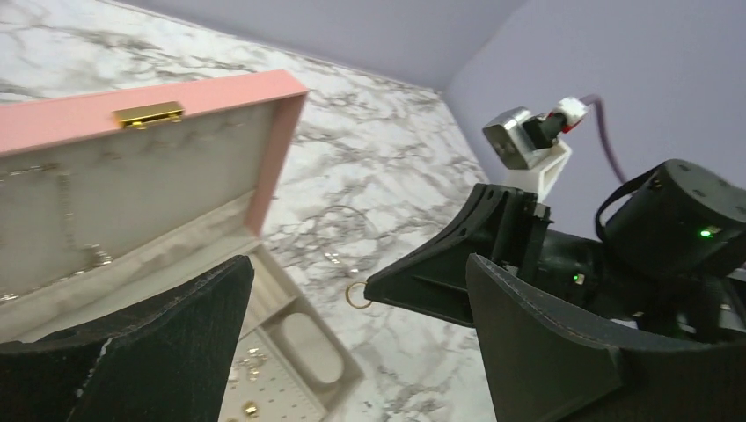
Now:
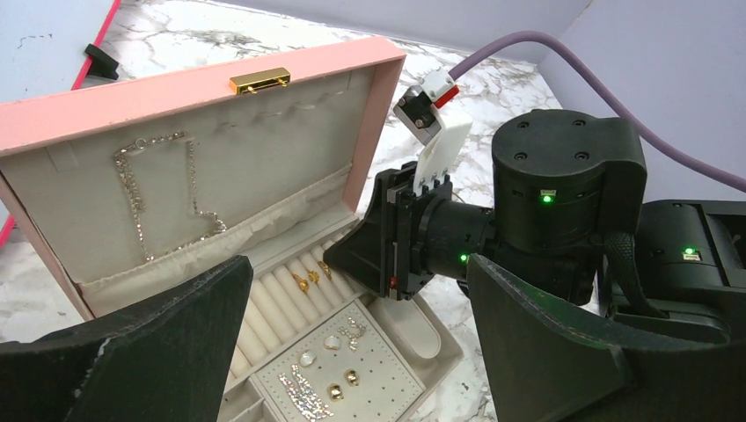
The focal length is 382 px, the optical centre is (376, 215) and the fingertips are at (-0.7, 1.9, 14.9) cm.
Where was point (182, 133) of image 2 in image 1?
[54, 164]
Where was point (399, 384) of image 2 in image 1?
[300, 411]
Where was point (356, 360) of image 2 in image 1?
[256, 390]
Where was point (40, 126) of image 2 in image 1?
out of view
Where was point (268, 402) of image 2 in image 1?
out of view
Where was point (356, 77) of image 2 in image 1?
[258, 109]
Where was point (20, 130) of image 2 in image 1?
out of view
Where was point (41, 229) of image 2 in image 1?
out of view
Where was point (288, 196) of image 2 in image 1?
[184, 224]
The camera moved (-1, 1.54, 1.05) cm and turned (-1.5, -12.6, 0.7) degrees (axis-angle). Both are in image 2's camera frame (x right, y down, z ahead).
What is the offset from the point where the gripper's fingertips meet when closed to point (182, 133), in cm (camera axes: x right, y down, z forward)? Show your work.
In image 1: (54, 164)
Lens distortion: small
Without the rotation = (54, 164) rotated by (1.5, 12.6, -0.7) degrees = (176, 164)
Shift in y = 164 - 133 = 31 px
Pixels from centre = 164 - 215 = -51 px
Depth = (focal length × move down - pixels from centre × move ahead) / shift = (382 × 1.54 - (-51) × 1.05) / 31 = (588.28 - (-53.55)) / 31 = 641.83 / 31 = 20.7 cm
Right of the camera = (x - centre x) × depth / focal length = (182 - 376) × 20.7 / 382 = -10.5 cm
Down from the camera = (y - centre y) × depth / focal length = (133 - 215) × 20.7 / 382 = -4.4 cm
Offset = (right, down, depth) - fingertips = (-10.5, -4.4, 20.7) - (-0.7, 1.9, 14.9) = (-9.8, -6.3, 5.8) cm
Between the fingers? no
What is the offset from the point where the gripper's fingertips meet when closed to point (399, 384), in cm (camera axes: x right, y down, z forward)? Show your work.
In image 1: (300, 411)
Lens distortion: small, but there's too little parallax to triangulate reliably
Estimated depth ≈ 31.6 cm
Right of the camera = (x - centre x) × depth / focal length = (399 - 376) × 31.6 / 382 = 1.9 cm
Down from the camera = (y - centre y) × depth / focal length = (384 - 215) × 31.6 / 382 = 14.0 cm
Offset = (right, down, depth) - fingertips = (1.9, 14.0, 31.6) - (-0.7, 1.9, 14.9) = (2.6, 12.1, 16.7) cm
Between the fingers? no
